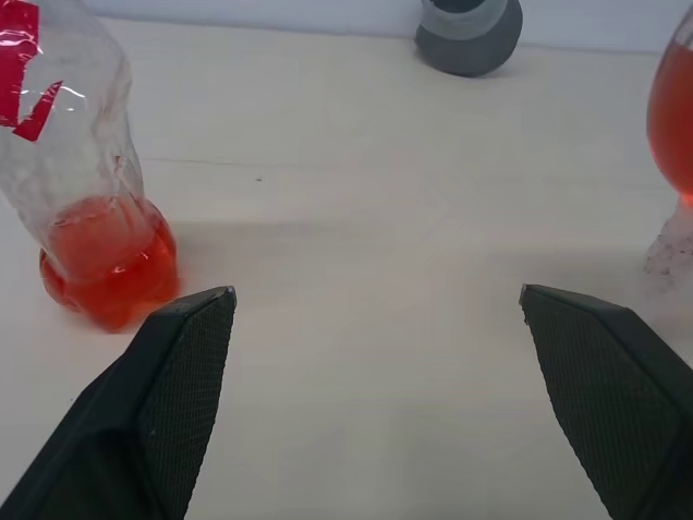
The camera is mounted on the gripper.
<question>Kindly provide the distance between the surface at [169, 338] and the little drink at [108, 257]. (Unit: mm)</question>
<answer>146 mm</answer>
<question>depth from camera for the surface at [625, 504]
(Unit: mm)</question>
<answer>66 mm</answer>
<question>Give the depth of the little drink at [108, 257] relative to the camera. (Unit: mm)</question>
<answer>193 mm</answer>
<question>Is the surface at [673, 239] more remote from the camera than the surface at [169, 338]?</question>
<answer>yes</answer>
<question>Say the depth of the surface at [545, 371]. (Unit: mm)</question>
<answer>92 mm</answer>
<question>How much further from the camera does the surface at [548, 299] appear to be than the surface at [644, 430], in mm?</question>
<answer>29 mm</answer>
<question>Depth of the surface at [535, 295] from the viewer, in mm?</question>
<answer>98 mm</answer>
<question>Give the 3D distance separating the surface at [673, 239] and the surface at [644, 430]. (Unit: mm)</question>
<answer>157 mm</answer>
